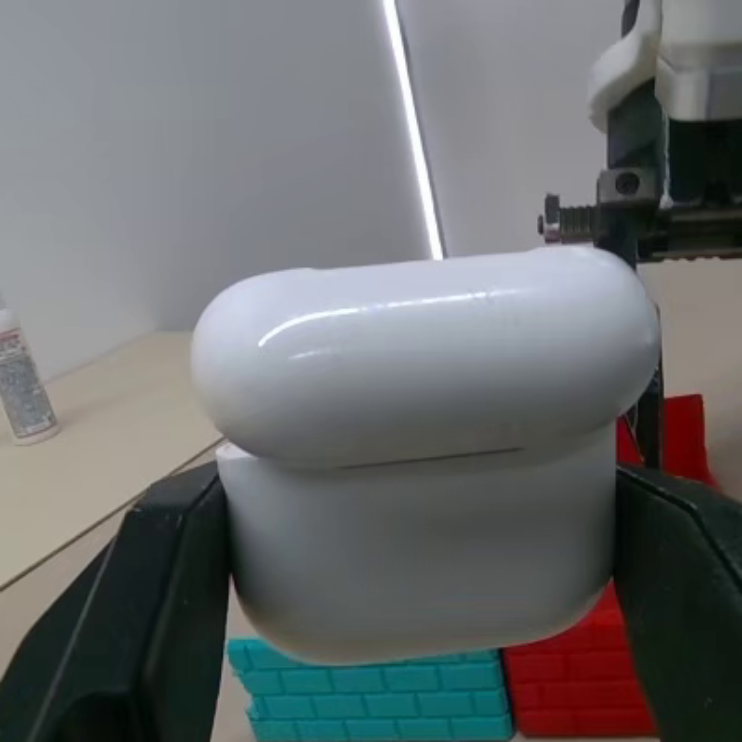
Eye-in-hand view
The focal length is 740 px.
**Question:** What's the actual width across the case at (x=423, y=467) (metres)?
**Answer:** Somewhere near 0.047 m.

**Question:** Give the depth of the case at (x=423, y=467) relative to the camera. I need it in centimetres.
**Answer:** 8.4 cm.

